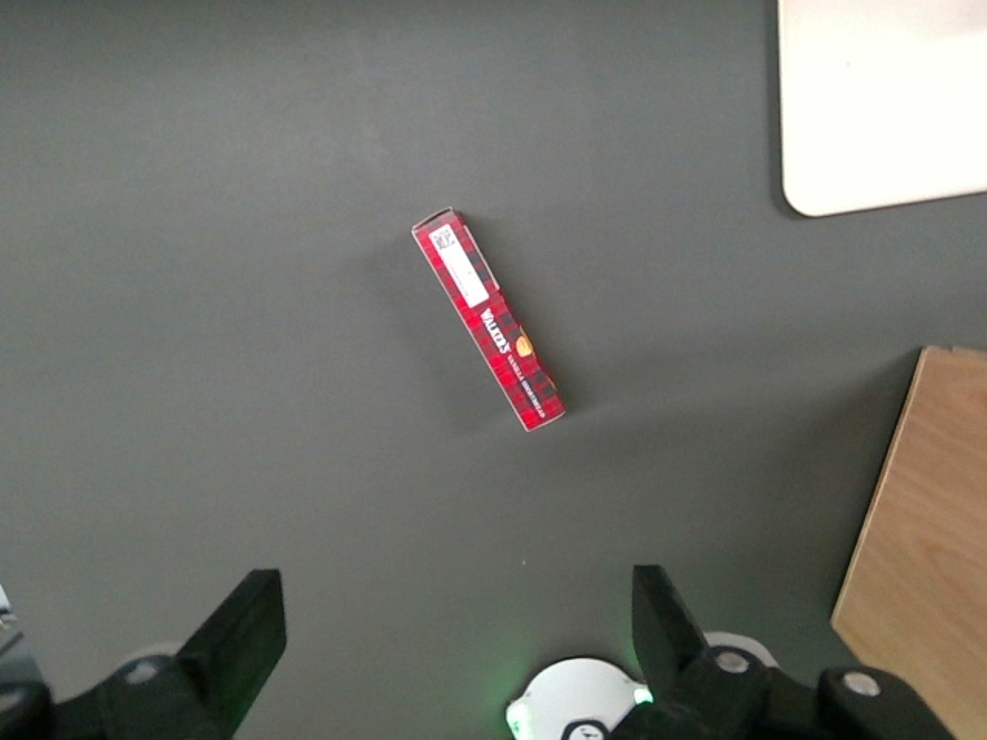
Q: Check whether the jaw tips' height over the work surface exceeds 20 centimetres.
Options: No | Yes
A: Yes
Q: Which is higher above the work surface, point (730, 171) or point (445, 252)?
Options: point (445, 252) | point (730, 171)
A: point (445, 252)
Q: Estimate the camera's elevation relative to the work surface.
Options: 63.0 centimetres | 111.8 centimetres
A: 63.0 centimetres
